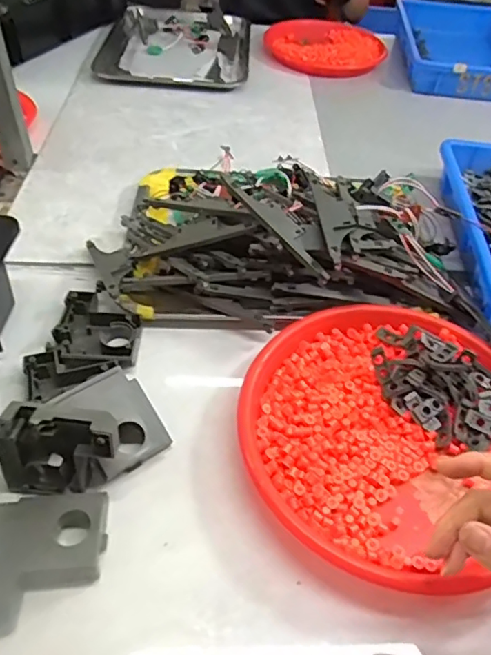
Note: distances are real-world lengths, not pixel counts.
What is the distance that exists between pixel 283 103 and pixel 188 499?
71.2 centimetres

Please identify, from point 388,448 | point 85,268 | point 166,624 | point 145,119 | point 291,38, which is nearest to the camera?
point 166,624

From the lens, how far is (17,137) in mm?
686

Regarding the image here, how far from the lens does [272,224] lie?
494mm

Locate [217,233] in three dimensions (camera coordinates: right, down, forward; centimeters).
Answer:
(-2.7, -9.1, 52.3)

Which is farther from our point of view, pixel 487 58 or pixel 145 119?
pixel 487 58

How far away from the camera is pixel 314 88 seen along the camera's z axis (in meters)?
0.95

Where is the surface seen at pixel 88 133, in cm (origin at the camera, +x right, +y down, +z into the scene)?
(-23.0, -28.6, 79.5)

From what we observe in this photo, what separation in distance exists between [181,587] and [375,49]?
103.1 centimetres

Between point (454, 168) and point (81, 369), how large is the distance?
511 millimetres

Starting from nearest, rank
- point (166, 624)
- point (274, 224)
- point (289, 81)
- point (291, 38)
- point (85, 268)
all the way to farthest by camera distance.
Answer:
1. point (166, 624)
2. point (274, 224)
3. point (85, 268)
4. point (289, 81)
5. point (291, 38)

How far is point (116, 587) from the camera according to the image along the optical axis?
1.236ft

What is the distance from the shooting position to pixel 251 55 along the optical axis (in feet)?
3.34

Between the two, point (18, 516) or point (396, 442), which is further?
point (396, 442)

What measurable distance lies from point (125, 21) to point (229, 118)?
1.558 ft

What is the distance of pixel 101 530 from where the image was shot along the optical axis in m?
0.40

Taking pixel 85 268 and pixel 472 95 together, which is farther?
pixel 472 95

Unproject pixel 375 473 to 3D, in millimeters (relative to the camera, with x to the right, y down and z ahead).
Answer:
(103, 114, 427)

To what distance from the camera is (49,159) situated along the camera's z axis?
2.420ft

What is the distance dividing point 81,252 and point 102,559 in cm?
33.7

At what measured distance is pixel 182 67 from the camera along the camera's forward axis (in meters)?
0.98

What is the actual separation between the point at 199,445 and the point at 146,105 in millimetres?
637

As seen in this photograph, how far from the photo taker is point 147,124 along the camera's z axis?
2.711 feet
